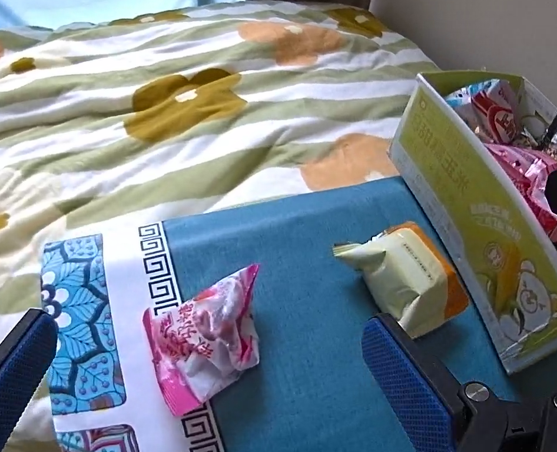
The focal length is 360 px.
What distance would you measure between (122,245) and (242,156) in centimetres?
34.1

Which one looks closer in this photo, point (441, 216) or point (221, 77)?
point (441, 216)

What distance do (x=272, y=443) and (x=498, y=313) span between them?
0.233m

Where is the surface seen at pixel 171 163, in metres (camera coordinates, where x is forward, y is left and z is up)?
(0.598, 0.183, 0.108)

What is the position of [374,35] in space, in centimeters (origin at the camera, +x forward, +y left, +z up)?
(102.1, -33.1, 59.8)

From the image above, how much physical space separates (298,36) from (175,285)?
814 millimetres

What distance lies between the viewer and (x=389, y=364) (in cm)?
10.2

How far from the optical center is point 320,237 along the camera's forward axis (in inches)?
13.94

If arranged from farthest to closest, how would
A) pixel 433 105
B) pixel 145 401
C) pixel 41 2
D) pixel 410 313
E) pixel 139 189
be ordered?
1. pixel 41 2
2. pixel 139 189
3. pixel 433 105
4. pixel 410 313
5. pixel 145 401

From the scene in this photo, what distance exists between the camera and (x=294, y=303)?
0.309 m

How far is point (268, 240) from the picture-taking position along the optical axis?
343mm

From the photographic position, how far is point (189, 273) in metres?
0.310

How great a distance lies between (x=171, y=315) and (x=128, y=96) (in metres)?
0.601

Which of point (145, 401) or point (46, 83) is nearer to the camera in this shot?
point (145, 401)

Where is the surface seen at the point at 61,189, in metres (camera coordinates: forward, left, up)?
(0.538, 0.368, 0.061)

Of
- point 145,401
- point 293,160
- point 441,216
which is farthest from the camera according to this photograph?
point 293,160

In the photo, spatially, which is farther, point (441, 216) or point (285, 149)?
point (285, 149)

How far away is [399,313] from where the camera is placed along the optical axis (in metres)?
0.283

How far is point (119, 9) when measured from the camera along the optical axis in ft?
3.424

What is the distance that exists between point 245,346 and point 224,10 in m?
1.084

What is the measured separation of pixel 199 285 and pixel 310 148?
0.431 meters

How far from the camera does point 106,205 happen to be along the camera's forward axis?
53.6 centimetres

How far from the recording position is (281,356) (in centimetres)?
27.9
